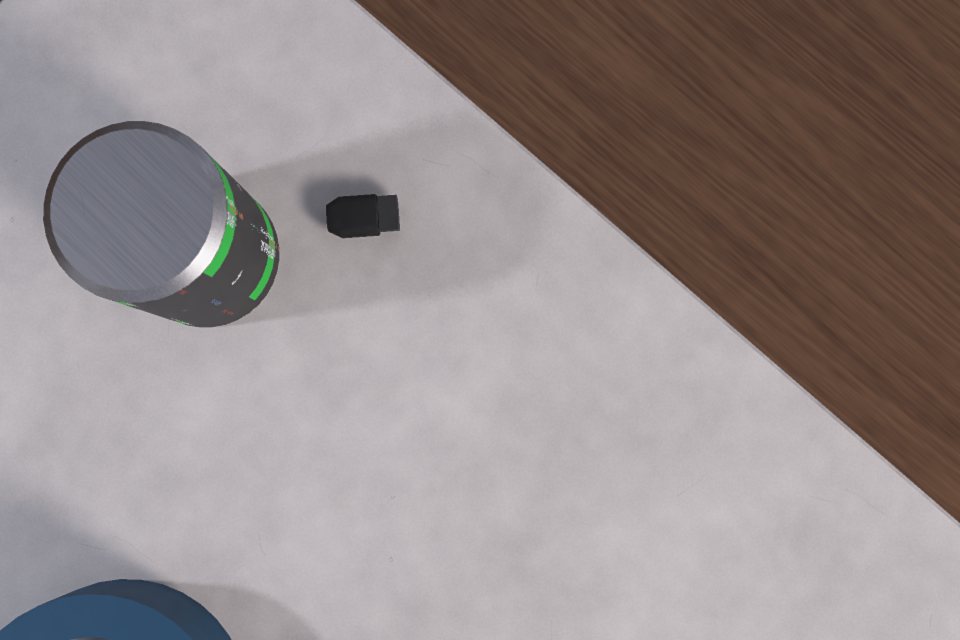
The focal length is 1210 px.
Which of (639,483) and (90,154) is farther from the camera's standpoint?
(639,483)

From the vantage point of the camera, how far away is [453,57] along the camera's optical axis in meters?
1.312

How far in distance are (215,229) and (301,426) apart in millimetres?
140

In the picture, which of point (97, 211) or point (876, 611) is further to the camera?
point (876, 611)

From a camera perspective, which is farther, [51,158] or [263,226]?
[51,158]

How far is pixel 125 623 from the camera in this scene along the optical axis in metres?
0.489

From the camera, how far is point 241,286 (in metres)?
0.493

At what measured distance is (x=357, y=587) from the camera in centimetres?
53.7

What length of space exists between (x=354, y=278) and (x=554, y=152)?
784mm

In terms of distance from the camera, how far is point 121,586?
515mm

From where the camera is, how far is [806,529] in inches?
21.24

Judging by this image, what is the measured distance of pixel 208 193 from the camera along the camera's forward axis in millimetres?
429

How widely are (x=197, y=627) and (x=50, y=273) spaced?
174mm

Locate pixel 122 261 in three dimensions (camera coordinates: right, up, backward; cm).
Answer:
(-12.7, 2.1, -42.7)

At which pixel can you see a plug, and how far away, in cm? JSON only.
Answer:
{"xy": [362, 215], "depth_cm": 53.8}

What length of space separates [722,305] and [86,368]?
34.02 inches

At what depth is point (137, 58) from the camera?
0.558 meters

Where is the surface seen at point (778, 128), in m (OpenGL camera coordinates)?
(0.323, 0.207, -1.306)
